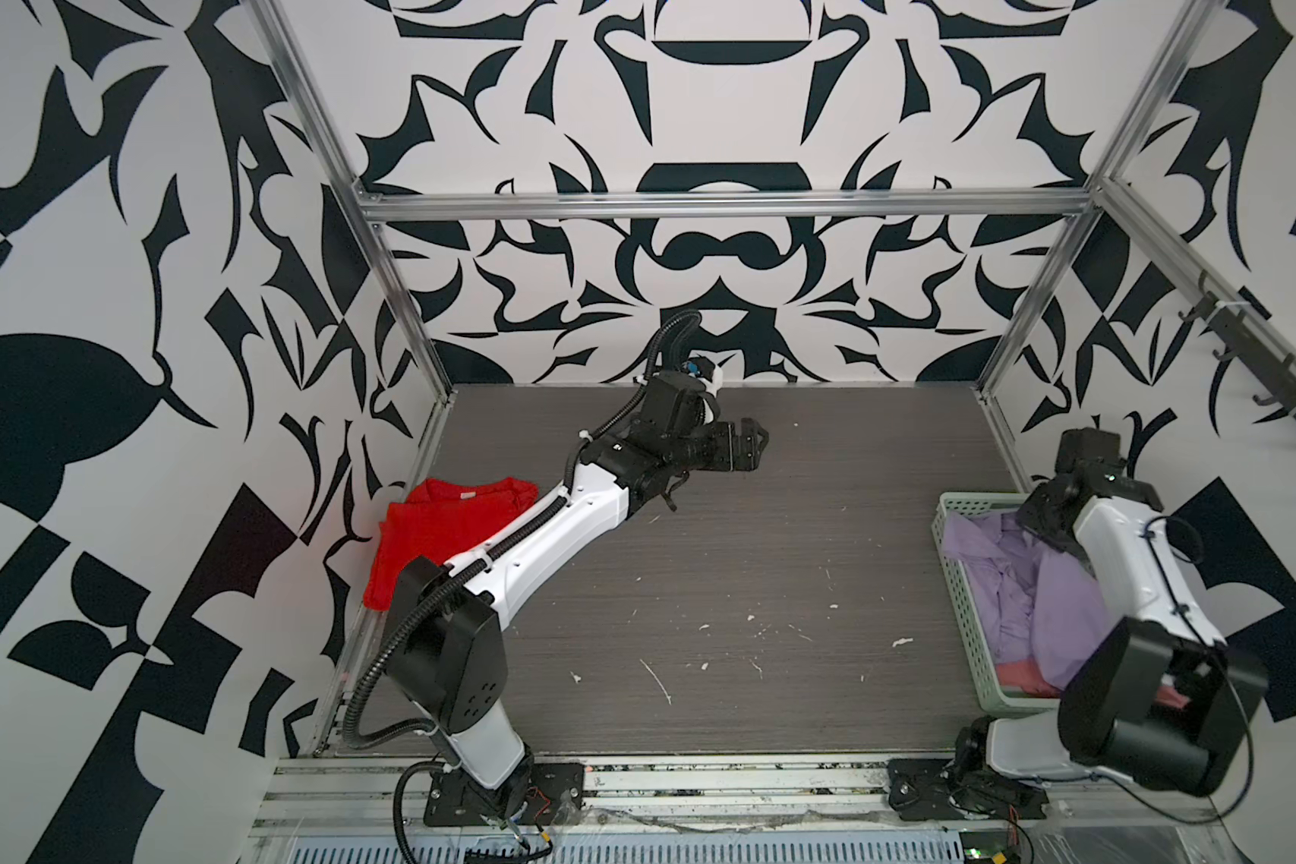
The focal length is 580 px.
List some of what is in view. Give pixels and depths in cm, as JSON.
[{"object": "aluminium frame back crossbar", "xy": [378, 209], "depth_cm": 95.3}]
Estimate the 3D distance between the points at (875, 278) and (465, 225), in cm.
74.9
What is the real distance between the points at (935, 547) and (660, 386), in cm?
62.6
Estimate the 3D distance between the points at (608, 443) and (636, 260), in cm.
56.3
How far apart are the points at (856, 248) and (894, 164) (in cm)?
15.6
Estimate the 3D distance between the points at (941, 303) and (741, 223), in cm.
44.3
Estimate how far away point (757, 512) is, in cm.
103.4
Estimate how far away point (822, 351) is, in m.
1.23
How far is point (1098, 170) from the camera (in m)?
0.92
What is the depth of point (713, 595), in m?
0.94
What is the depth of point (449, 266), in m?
1.06
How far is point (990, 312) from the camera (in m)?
1.15
